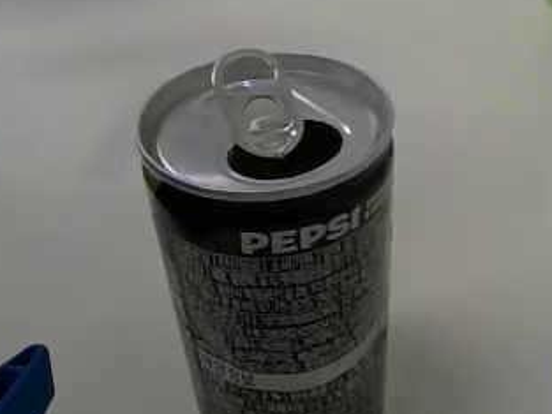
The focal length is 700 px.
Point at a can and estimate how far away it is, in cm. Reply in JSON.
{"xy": [272, 214], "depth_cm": 12.3}
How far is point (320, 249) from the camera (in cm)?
13.0
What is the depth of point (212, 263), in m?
0.132
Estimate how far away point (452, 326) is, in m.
0.222
